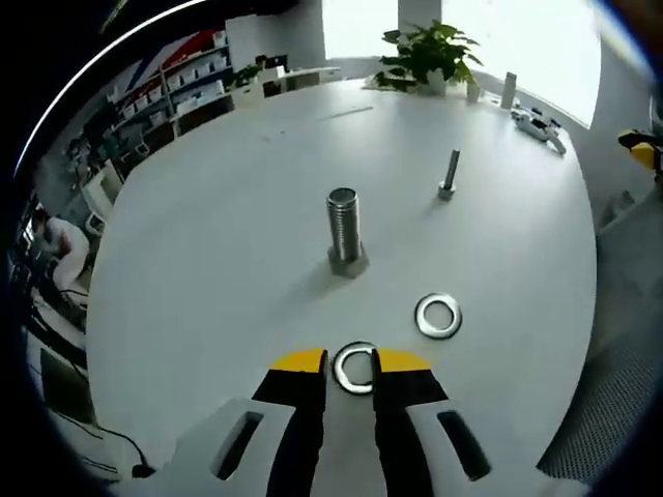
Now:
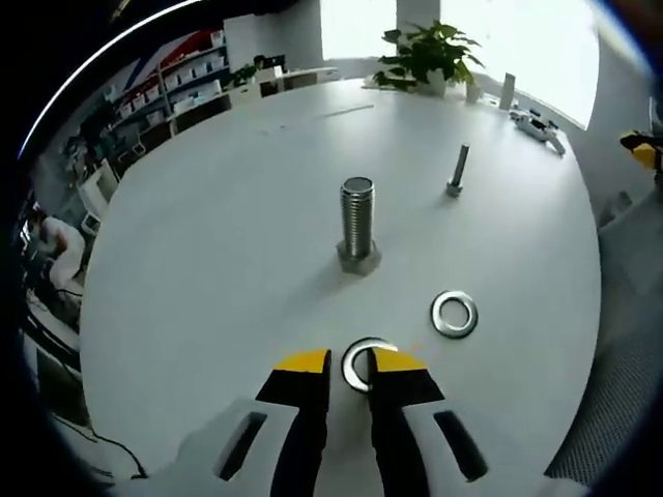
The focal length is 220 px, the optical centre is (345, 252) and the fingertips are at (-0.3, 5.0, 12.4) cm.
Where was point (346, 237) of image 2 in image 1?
[335, 243]
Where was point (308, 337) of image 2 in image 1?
[301, 338]
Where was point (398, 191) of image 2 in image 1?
[392, 194]
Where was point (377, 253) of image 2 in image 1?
[365, 257]
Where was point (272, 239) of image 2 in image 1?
[269, 244]
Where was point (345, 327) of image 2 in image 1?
[335, 329]
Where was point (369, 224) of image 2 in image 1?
[355, 231]
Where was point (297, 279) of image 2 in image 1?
[291, 282]
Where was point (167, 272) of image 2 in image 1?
[171, 277]
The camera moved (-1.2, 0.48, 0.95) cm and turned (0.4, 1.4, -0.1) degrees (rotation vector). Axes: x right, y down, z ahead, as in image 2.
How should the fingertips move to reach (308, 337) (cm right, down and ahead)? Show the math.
Match in image 1: (301, 338)
Lens distortion: too large to triangulate
Depth by eye ≈ 13.2 cm
Right of the camera ≈ -2.4 cm
Down from the camera ≈ 5.4 cm
From the fingertips = (right, down, depth) − fingertips = (-2.4, 5.4, 13.2) − (-0.3, 5.0, 12.4) = (-2.1, 0.4, 0.8) cm
Would closing now pinch that exact spot? maybe
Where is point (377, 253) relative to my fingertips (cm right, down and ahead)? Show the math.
Match in image 1: (365, 257)
Lens distortion: too large to triangulate
Depth by eye ≈ 16.1 cm
Right of the camera = (x − centre x) × depth / focal length = (377 − 345) × 16.1 / 220 = 2.3 cm
Down from the camera = (y − centre y) × depth / focal length = (253 − 252) × 16.1 / 220 = 0.1 cm
From the fingertips = (right, down, depth) − fingertips = (2.3, 0.1, 16.1) − (-0.3, 5.0, 12.4) = (2.6, -4.9, 3.7) cm
Would closing now pinch that exact spot? no
